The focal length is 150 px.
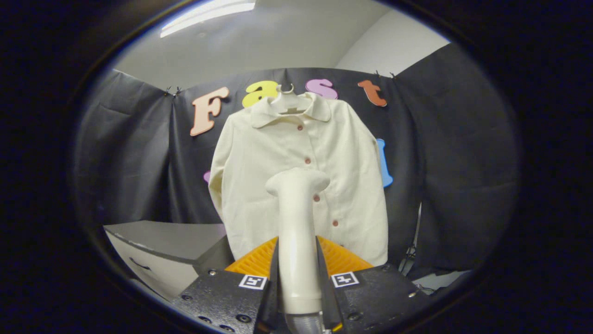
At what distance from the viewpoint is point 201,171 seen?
0.678 metres

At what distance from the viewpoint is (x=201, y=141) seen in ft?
2.243

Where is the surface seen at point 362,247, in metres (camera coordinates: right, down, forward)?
(0.165, 0.223, 0.328)

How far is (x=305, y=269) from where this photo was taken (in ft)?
0.298

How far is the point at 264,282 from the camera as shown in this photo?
0.062m

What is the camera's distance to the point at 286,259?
0.330 feet

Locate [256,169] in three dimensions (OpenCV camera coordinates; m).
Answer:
(-0.101, -0.009, 0.342)

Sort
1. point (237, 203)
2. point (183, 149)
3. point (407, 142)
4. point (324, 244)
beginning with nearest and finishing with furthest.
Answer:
1. point (324, 244)
2. point (237, 203)
3. point (183, 149)
4. point (407, 142)

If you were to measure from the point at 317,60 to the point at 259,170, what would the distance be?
2516mm

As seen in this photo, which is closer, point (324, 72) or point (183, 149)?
point (183, 149)

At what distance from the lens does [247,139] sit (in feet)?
1.172

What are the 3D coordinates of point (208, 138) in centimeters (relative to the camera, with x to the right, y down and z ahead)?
(-48.7, -21.5, 68.9)

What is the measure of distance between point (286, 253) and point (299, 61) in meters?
2.619

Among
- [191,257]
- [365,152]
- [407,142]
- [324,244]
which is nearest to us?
[324,244]

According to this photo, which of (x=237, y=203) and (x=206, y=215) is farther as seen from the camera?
(x=206, y=215)

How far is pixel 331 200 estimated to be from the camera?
35.4 centimetres

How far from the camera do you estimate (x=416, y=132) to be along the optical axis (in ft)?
2.647

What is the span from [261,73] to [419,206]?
4.965ft

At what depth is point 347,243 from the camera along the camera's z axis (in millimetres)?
330

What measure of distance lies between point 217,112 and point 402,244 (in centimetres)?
152.2

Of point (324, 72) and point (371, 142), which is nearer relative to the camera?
point (371, 142)

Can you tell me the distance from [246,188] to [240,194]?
0.84 inches

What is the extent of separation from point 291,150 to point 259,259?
0.996 feet
